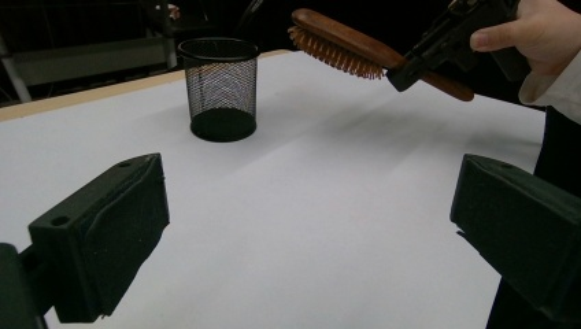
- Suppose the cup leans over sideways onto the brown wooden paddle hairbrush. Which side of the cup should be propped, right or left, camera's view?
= right
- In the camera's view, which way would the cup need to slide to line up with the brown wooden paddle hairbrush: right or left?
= right
